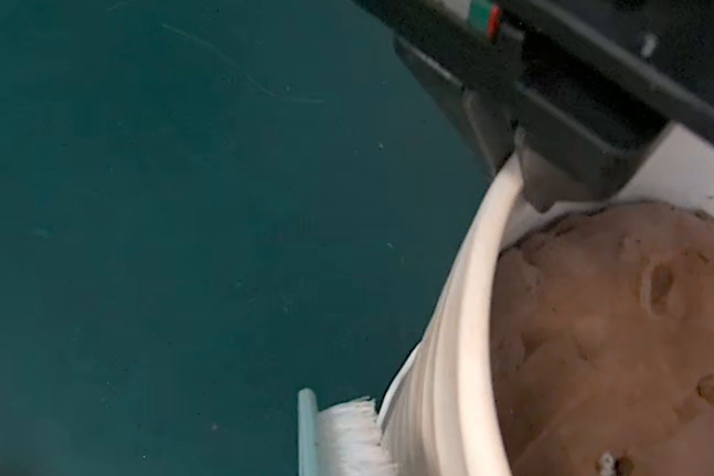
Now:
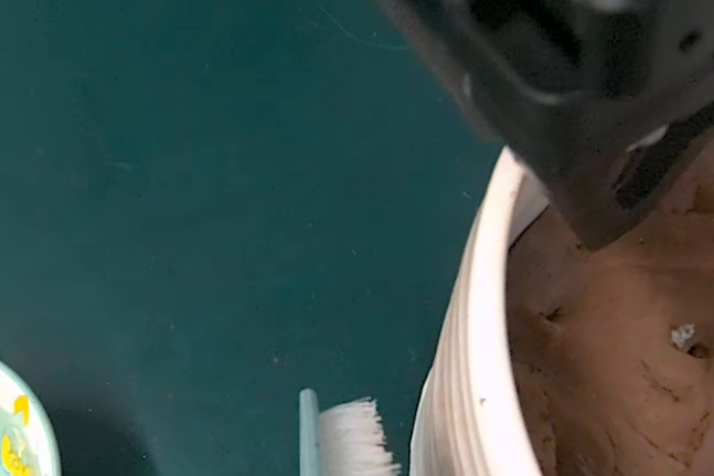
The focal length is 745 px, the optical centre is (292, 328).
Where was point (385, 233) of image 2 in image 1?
[311, 286]
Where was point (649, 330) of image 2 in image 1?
[590, 383]
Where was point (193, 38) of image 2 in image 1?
[100, 94]
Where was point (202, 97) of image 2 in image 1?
[114, 155]
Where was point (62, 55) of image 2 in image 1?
out of view
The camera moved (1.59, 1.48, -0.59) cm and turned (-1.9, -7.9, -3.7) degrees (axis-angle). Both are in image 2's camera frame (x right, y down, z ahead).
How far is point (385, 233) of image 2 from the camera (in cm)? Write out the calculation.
Same point in image 1: (311, 286)
Lens distortion: small
Corrected for the turn = (311, 286) rotated by (1.9, 7.9, 3.7) degrees = (418, 265)
Shift in x = 418 - 385 = 33 px
Pixels from centre = 418 - 292 = 126 px
Depth = (focal length * move right - pixels from centre * move ahead) / shift = (745 * 1.59 - 126 * (-0.59)) / 33 = (1184.55 - (-74.34)) / 33 = 1258.89 / 33 = 38.1 cm
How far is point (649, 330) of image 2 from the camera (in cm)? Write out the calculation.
Same point in image 1: (590, 383)
Lens distortion: small
Corrected for the turn = (590, 383) rotated by (1.9, 7.9, 3.7) degrees = (712, 385)
Shift in x = 712 - 649 = 63 px
Pixels from centre = 712 - 292 = 420 px
Depth = (focal length * move right - pixels from centre * move ahead) / shift = (745 * 1.59 - 420 * (-0.59)) / 63 = (1184.55 - (-247.8)) / 63 = 1432.35 / 63 = 22.7 cm
